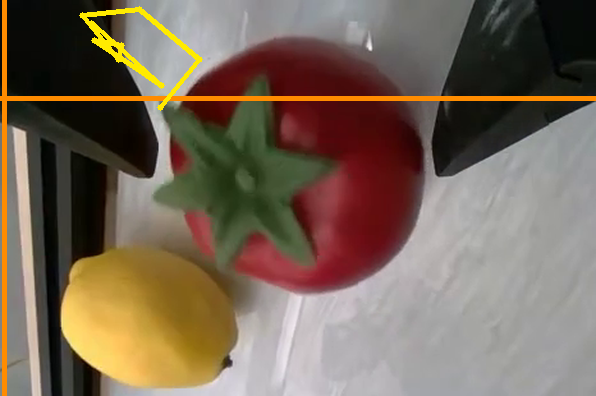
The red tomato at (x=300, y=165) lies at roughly 3.7 inches from the camera.
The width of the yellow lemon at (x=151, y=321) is 2.5 inches.
